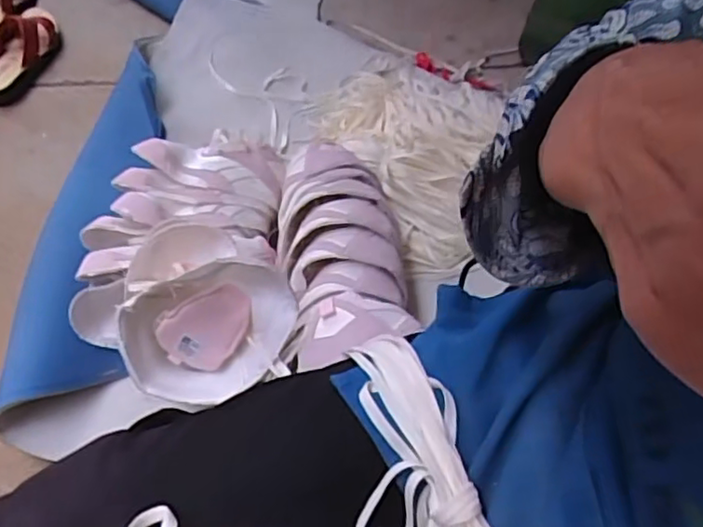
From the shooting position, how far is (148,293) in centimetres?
66.4

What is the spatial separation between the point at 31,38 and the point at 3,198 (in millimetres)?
386

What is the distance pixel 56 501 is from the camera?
18.15 inches

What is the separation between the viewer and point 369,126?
1050 mm

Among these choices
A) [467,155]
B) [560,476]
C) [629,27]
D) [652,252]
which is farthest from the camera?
[467,155]

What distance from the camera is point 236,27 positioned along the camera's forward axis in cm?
122.7

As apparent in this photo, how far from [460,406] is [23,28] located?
113.4 cm

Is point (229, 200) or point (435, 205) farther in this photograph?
point (435, 205)

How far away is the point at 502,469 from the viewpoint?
38.5cm

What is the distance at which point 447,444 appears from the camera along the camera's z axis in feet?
1.27

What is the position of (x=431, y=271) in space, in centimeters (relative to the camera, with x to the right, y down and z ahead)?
(11.5, 1.1, 90.7)

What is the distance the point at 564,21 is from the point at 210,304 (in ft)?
2.74

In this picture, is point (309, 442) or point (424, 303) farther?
point (424, 303)

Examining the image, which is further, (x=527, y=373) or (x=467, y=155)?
(x=467, y=155)

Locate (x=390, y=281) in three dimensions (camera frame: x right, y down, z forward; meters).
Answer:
(0.047, 0.022, 0.754)

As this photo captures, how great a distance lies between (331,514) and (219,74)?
0.91 meters

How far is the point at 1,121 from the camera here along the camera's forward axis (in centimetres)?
108.1

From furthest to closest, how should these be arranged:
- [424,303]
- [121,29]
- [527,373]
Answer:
1. [121,29]
2. [424,303]
3. [527,373]

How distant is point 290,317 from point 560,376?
0.32m

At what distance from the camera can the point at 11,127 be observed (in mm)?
1077

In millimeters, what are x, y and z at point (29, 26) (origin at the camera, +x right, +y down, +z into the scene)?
(-605, -445, 1164)

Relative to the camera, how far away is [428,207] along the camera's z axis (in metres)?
0.92

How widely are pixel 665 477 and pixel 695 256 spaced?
0.693 feet
